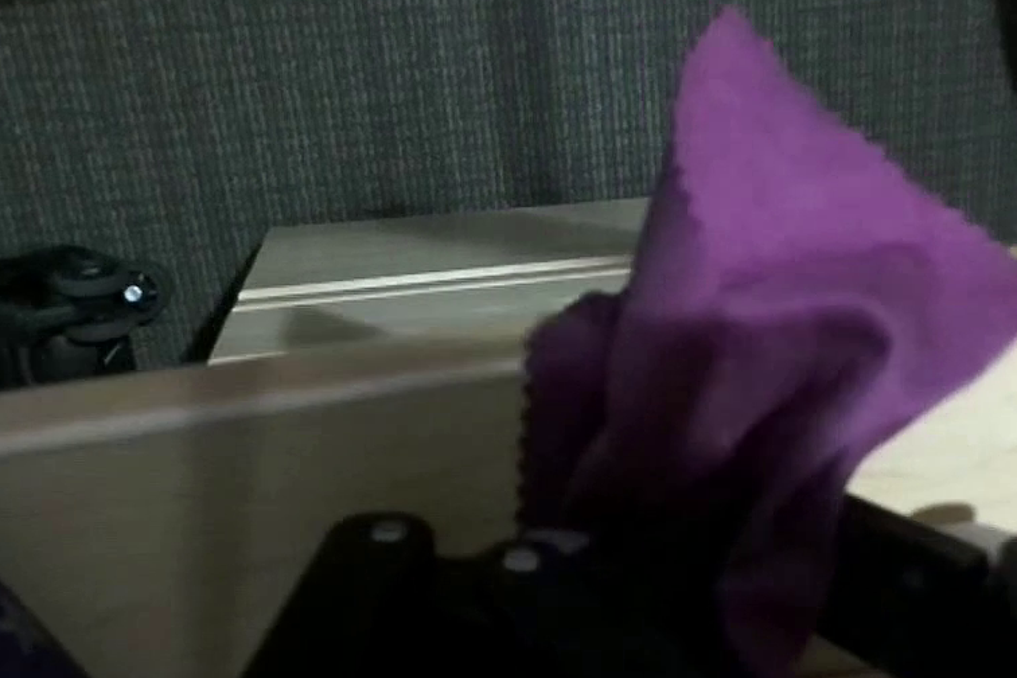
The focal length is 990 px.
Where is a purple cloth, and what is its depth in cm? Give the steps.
Pixel: (818, 306)
Endpoints: (640, 525), (883, 156)
Apparent size = √((883 - 640)² + (525 - 156)²) = 442 px
Physical size ≈ 5.9 cm
Distance = focal length × physical size / apparent size = 990 × 5.9 / 442 = 13.2 cm
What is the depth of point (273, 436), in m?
0.137
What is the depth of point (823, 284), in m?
0.123
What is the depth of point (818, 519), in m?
0.133
